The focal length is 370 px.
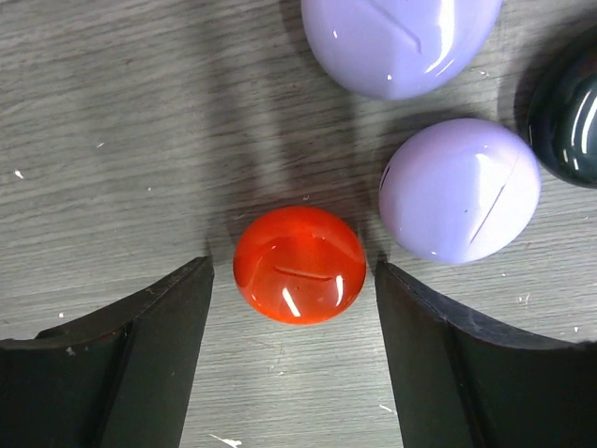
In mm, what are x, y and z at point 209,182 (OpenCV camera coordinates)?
(-32, -15, 134)

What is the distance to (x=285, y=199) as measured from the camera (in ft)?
0.447

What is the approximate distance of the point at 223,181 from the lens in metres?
0.133

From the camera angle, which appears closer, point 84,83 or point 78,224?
point 84,83

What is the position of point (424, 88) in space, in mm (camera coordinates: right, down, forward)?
(33, -36, 96)

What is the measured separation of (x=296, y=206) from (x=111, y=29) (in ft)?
0.261

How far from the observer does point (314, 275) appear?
0.419ft

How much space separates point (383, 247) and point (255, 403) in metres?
0.121

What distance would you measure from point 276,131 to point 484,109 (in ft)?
0.220

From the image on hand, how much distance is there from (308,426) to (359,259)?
0.135 metres

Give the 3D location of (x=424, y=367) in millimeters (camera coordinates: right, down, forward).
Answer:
(33, 38, 96)

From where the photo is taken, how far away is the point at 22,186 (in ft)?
0.452

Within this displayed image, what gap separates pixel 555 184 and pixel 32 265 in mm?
211

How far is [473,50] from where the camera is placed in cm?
9.1

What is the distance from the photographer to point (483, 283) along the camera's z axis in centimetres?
15.2

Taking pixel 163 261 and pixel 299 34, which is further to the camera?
pixel 163 261

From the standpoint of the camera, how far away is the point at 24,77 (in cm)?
11.7

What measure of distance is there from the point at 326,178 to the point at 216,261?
58 mm

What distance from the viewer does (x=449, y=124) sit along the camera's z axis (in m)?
0.108

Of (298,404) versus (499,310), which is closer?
(499,310)

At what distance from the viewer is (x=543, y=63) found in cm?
10.9

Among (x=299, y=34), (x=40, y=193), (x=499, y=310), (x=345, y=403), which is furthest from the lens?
(x=345, y=403)

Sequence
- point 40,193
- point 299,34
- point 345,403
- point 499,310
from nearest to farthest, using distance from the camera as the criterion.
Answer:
point 299,34, point 40,193, point 499,310, point 345,403
